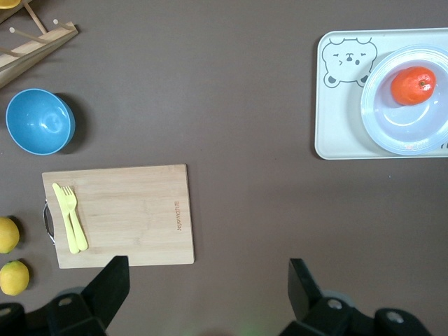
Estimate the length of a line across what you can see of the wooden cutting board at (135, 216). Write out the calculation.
Physical size: about 32.6 cm
Edge pixels: (52, 221), (190, 213)
Size in pixels = sqrt((190 - 52)^2 + (221 - 213)^2) = 138 px
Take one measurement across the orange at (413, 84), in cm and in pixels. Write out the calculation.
Physical size: about 7.3 cm
Edge pixels: (413, 66), (413, 104)
Size in pixels = 104 - 66 = 38 px
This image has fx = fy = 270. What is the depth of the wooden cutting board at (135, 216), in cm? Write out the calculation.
Depth = focal length * physical size / size in pixels = 270 * 32.6 / 138 = 63.8 cm
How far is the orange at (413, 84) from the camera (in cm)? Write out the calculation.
Depth = focal length * physical size / size in pixels = 270 * 7.3 / 38 = 51.9 cm
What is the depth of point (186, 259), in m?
0.644
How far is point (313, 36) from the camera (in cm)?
56.4
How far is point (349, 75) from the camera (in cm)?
57.5
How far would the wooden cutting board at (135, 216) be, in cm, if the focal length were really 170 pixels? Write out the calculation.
Depth = focal length * physical size / size in pixels = 170 * 32.6 / 138 = 40.2 cm
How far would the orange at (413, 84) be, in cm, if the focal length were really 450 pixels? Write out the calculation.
Depth = focal length * physical size / size in pixels = 450 * 7.3 / 38 = 86.4 cm
